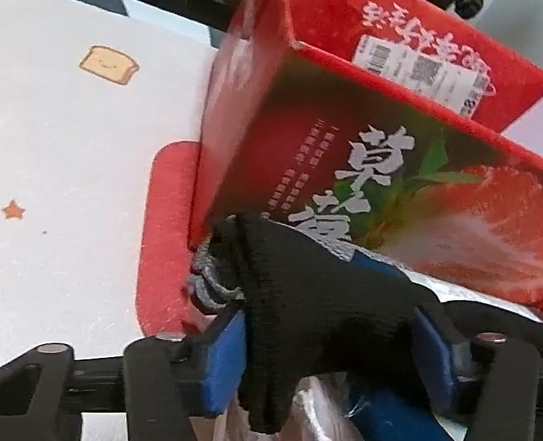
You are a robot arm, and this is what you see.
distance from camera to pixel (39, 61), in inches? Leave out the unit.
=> 13.6
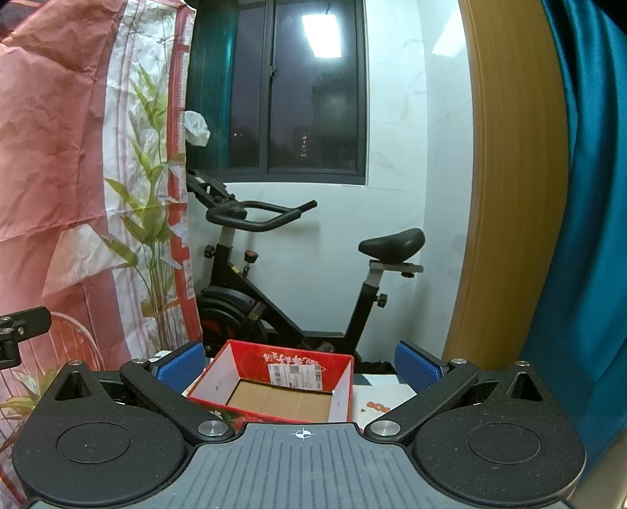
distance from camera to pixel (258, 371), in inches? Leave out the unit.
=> 28.0
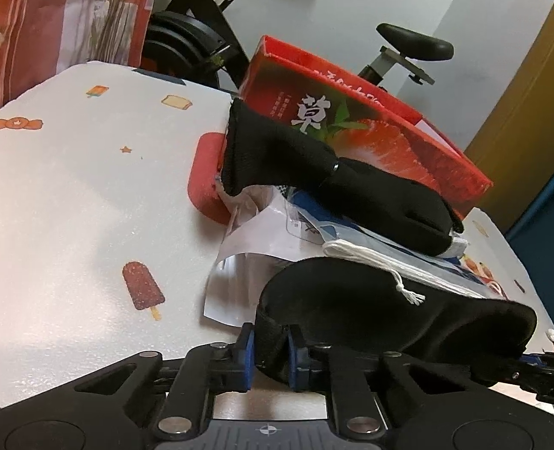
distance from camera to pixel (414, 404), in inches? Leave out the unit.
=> 2.4
